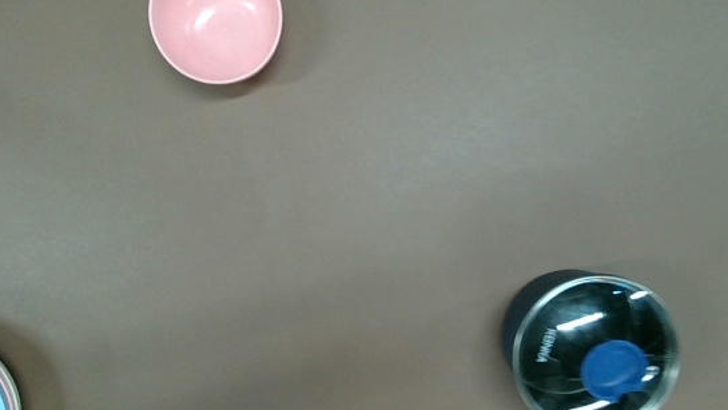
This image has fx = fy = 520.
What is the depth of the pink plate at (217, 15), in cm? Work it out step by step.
Physical span ≈ 13.5 cm
Edge pixels: (148, 14), (281, 14)
Span in pixels = 281 - 148 = 133 px
Distance = focal length * physical span / span in pixels = 520 * 13.5 / 133 = 52.8 cm
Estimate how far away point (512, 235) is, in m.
0.603
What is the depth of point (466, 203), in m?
0.599
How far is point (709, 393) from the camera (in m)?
0.623
